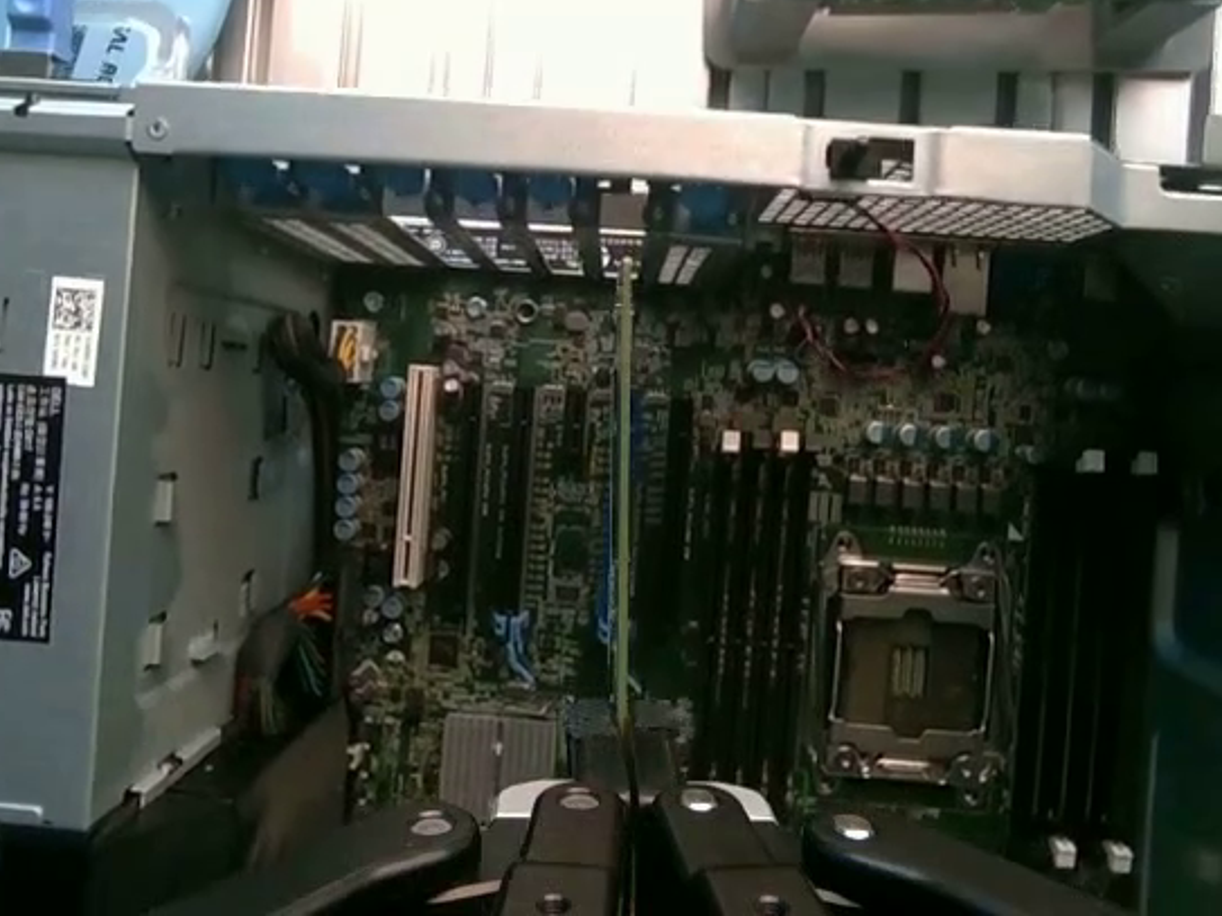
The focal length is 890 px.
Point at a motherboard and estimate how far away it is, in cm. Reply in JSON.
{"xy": [833, 444], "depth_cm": 34.7}
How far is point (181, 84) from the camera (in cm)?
20.8
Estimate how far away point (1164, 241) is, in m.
0.267
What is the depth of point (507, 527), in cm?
34.9
